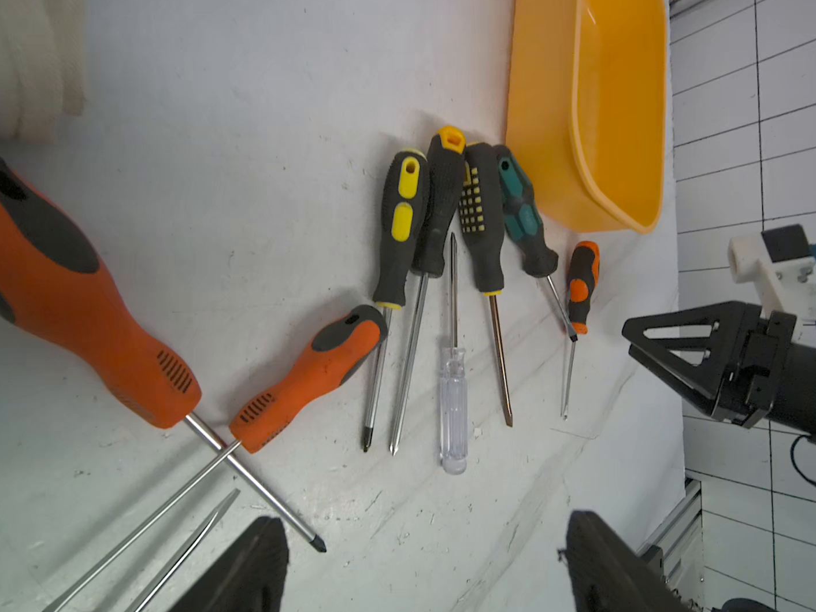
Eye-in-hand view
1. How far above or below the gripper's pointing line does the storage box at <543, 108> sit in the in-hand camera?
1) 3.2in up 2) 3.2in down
1
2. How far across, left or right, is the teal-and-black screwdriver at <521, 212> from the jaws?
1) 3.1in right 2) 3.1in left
1
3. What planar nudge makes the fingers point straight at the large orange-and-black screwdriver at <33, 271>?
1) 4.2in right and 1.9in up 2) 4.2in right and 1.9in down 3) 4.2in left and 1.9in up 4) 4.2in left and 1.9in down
3
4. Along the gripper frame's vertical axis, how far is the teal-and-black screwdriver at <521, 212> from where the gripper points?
0.7in up.
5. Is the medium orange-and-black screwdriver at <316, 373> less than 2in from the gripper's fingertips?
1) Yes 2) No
2
